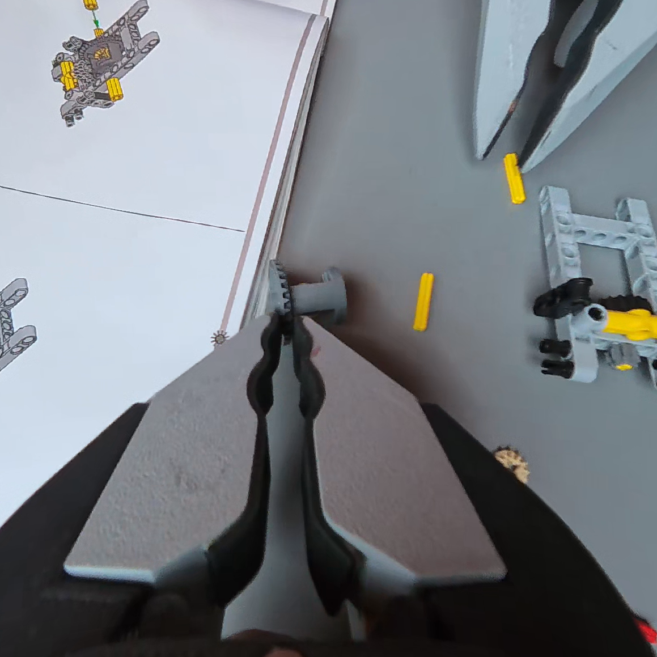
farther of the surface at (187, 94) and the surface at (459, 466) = surface at (187, 94)
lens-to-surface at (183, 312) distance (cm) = 15.7
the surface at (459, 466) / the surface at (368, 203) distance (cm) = 13.5
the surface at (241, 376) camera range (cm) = 10.1
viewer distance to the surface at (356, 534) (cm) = 6.8
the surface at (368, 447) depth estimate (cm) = 8.5
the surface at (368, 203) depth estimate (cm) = 19.3
